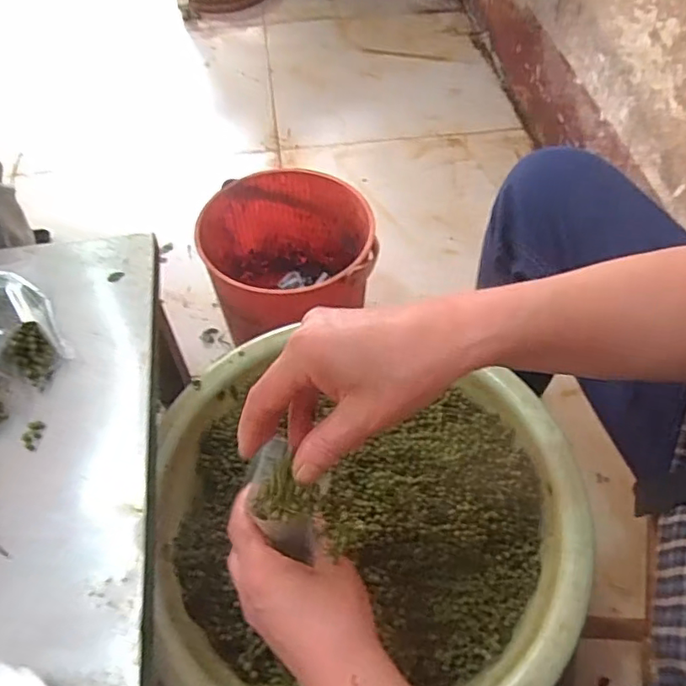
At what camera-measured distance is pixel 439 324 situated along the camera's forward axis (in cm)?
30.2

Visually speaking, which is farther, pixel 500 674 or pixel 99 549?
pixel 500 674

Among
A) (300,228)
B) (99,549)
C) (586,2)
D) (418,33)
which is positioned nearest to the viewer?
(99,549)

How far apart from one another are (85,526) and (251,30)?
1701 millimetres

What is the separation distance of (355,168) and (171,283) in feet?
1.665

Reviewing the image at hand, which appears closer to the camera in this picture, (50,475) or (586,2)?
(50,475)

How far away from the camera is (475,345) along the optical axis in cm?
29.8

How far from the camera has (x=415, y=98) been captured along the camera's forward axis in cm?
151.7

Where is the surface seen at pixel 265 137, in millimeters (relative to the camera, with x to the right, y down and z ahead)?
(-192, -506, 1423)

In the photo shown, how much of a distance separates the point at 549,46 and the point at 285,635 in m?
1.347

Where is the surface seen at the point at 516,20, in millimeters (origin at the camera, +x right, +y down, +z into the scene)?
(435, -809, 1448)

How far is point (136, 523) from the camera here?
1.314 ft

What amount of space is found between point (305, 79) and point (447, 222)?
662mm

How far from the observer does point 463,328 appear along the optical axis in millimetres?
301

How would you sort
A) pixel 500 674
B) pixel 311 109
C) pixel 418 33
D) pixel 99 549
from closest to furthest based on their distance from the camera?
pixel 99 549 → pixel 500 674 → pixel 311 109 → pixel 418 33

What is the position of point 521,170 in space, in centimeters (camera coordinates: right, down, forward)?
(17.7, -17.2, 57.4)

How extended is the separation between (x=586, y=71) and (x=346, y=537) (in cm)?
112.7

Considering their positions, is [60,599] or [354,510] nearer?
[60,599]

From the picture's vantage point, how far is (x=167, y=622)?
438 millimetres

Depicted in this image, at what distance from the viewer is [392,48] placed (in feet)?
5.548

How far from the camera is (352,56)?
5.443ft

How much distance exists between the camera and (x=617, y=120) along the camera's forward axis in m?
1.058

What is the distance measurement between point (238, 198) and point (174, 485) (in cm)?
54.1
